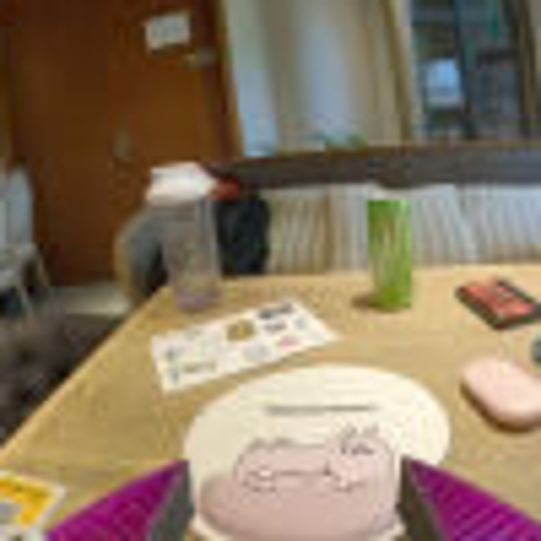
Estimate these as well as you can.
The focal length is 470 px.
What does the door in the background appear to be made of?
It appears to be made of wood.

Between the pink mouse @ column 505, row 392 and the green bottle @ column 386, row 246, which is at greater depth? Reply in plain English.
The green bottle is deeper.

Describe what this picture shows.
A gripper with purple fingers is over a table holding a round mat with a cartoon animal, a sheet of small pictures, a clear bottle, a green can-like container and a few other small items, with a cushioned seat and a door behind.

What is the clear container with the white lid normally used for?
Holding and mixing drinks

